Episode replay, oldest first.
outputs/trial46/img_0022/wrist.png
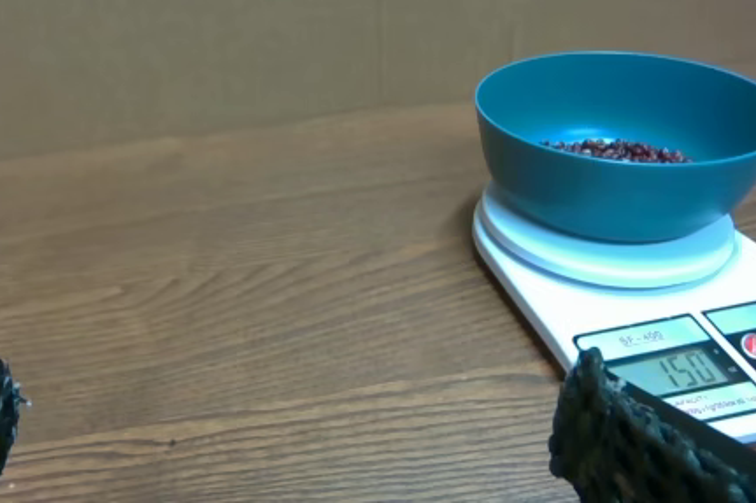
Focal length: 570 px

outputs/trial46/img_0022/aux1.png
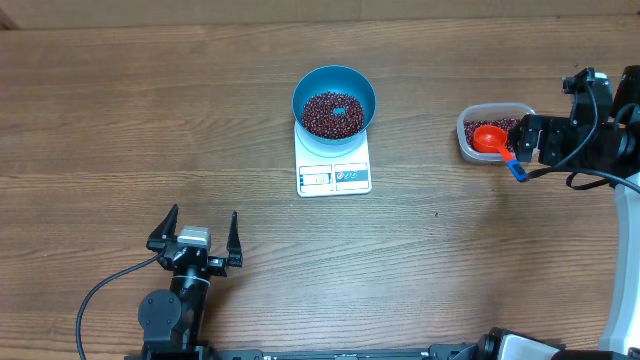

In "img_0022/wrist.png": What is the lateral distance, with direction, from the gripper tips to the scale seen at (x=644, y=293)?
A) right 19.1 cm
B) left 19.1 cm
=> A
